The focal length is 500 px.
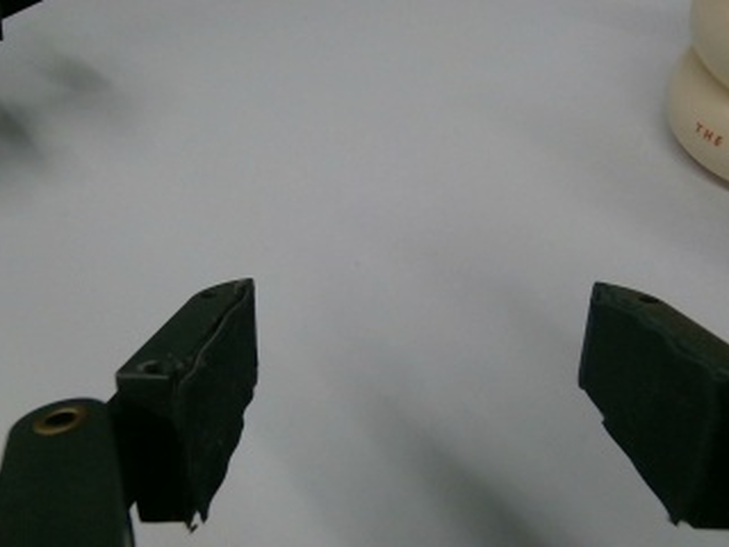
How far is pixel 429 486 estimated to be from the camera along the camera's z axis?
0.14 metres

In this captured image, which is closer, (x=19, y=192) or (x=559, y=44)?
(x=559, y=44)

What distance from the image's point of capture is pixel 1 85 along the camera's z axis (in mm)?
374

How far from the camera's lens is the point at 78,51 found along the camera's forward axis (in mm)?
380

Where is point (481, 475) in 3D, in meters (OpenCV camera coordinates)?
(0.033, 0.056, 0.137)

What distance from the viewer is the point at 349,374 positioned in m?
0.17

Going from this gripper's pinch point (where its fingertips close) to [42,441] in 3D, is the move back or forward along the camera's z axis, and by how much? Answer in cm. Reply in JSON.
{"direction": "back", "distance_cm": 5.2}

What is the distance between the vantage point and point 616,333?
0.09 metres

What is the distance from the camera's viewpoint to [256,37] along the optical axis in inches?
13.07

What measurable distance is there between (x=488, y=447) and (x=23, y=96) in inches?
15.42

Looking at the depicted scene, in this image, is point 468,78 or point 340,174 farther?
point 468,78

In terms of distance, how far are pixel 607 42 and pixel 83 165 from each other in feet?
0.95

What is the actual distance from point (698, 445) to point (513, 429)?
77 millimetres

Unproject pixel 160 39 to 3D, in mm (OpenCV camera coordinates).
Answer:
(-149, -171, 362)

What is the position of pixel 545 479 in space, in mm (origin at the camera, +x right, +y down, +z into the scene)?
(49, 56, 133)

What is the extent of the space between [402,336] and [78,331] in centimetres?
13.6

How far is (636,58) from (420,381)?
0.19 m

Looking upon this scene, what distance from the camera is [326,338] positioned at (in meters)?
0.18

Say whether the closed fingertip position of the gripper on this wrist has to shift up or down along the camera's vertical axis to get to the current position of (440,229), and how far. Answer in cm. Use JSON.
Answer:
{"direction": "up", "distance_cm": 2.6}

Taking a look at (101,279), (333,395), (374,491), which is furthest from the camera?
(101,279)

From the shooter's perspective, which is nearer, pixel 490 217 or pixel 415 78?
pixel 490 217

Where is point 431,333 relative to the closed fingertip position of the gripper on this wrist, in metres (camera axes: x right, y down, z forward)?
(0.013, 0.012, 0.055)

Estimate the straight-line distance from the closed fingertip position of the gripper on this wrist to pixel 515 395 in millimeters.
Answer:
58

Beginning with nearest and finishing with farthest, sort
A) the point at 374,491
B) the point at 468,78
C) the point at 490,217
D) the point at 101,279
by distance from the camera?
the point at 374,491, the point at 490,217, the point at 101,279, the point at 468,78

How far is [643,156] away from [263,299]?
0.16 meters

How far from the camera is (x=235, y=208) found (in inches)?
9.02

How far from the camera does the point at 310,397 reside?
0.16 m
